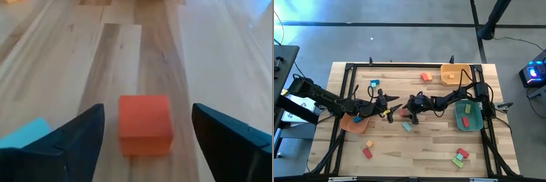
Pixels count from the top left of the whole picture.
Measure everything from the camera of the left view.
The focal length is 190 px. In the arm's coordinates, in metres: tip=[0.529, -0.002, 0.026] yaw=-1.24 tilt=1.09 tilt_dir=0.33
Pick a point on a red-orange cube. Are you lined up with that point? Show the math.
Red-orange cube: at (144, 123)
Going straight down, the gripper lands at: (150, 112)
Offset right in the image ≈ -0.004 m
Offset up in the image ≈ -0.007 m
Image right, in the arm's axes = (cos(yaw), sin(yaw)) = (cos(-1.24), sin(-1.24)) = (0.325, -0.946)
Image up, in the arm's axes = (-sin(yaw), cos(yaw)) = (0.946, 0.325)
Move = offset right × image right + offset up × image up = -0.004 × (0.325, -0.946) + (-0.007) × (0.946, 0.325) = (-0.008, 0.002) m
Goal = tip + move = (0.529, -0.002) + (-0.008, 0.002) = (0.521, 0.000) m
Length of the move = √((-0.008)² + 0.002²) = 0.008 m
Lined up (within 0.02 m)? 0.008 < 0.02, so yes
